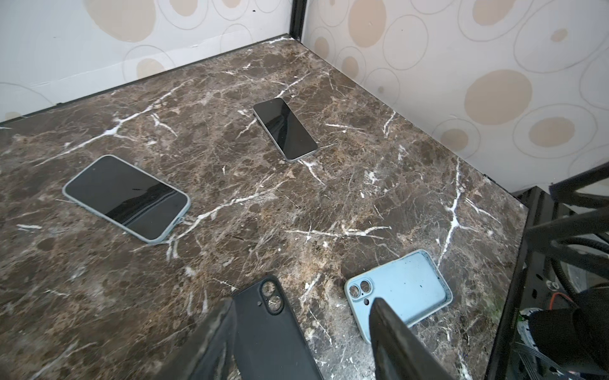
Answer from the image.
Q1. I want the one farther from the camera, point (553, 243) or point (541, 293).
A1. point (541, 293)

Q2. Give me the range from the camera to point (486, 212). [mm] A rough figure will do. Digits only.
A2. 402

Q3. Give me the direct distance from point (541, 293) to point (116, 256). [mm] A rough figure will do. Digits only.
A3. 601

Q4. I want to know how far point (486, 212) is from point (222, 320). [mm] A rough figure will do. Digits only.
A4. 496

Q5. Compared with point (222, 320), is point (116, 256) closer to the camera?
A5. no

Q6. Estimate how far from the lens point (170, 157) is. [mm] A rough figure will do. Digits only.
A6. 345

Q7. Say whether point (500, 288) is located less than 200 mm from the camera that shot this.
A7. no

